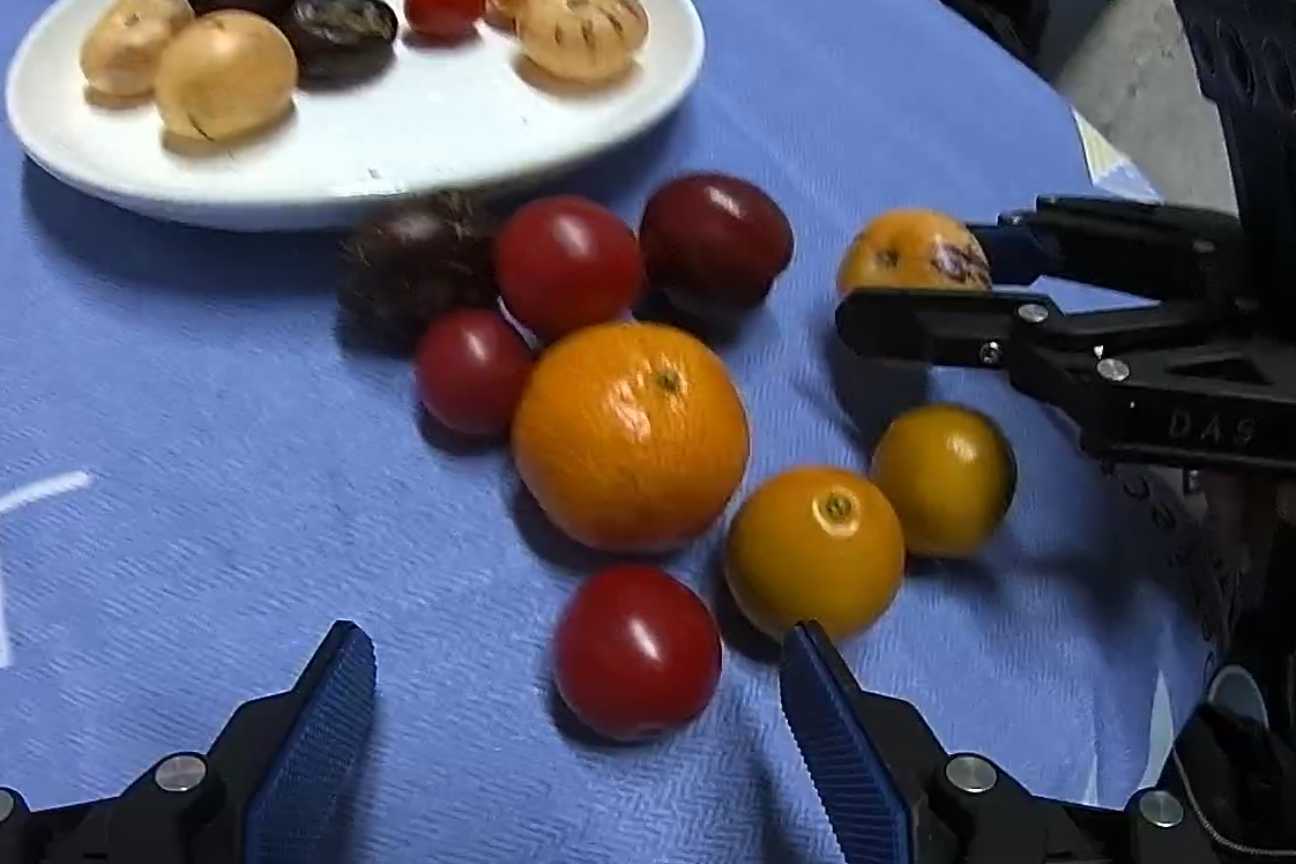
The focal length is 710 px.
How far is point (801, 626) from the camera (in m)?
0.114
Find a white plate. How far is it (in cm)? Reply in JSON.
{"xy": [393, 148], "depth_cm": 20.0}
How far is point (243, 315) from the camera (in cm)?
16.9
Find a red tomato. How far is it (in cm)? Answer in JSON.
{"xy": [638, 653], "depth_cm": 11.7}
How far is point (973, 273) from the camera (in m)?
0.157
